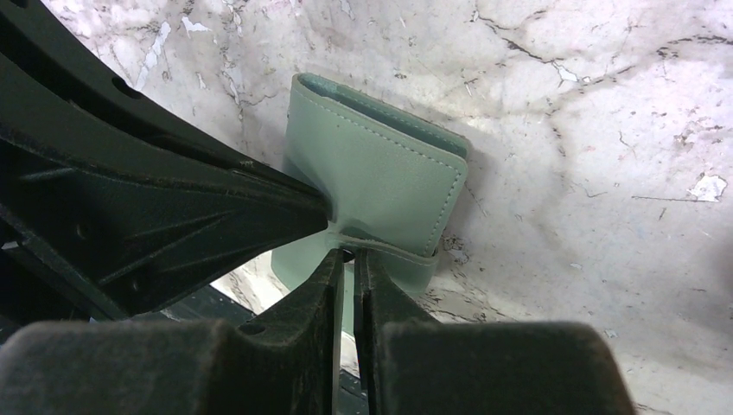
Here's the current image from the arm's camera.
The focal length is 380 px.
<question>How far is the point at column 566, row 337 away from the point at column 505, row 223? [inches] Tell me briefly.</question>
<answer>About 4.3 inches, straight-line.</answer>
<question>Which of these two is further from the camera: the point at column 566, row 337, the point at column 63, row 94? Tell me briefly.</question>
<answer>Looks like the point at column 63, row 94.</answer>
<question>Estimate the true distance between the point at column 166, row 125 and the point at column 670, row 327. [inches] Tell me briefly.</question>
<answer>Close to 6.9 inches.</answer>
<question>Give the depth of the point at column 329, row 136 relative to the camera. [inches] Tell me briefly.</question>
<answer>The point at column 329, row 136 sits about 5.5 inches away.</answer>
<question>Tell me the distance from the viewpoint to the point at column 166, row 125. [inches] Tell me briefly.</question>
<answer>Approximately 4.7 inches.</answer>
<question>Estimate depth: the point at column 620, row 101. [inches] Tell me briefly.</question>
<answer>The depth is 4.1 inches.</answer>
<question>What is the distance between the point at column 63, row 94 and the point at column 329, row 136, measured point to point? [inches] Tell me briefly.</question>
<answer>Best guess: 3.1 inches.</answer>
